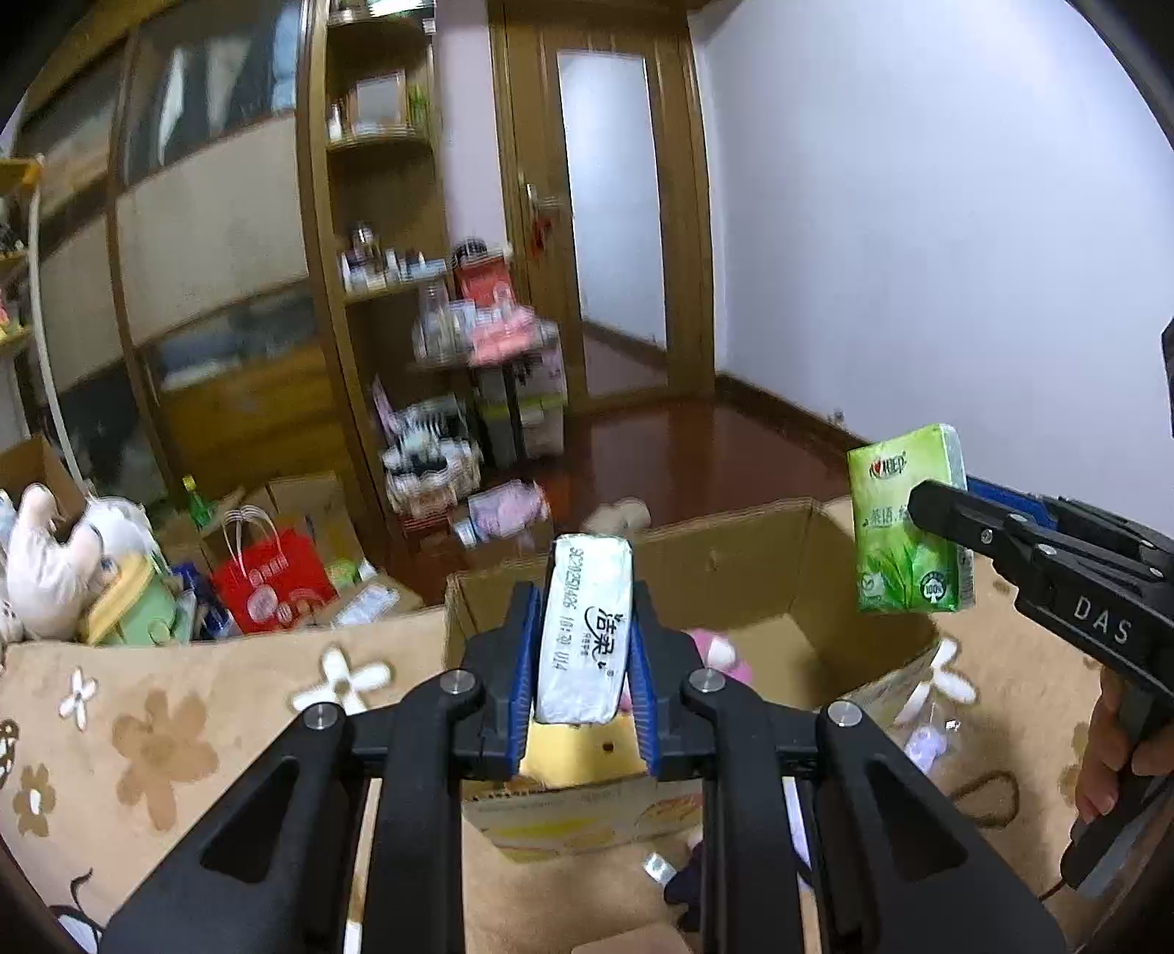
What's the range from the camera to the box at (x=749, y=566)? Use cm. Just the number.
29.4

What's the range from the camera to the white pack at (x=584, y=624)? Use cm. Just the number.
9.3

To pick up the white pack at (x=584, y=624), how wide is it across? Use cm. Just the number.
1.9

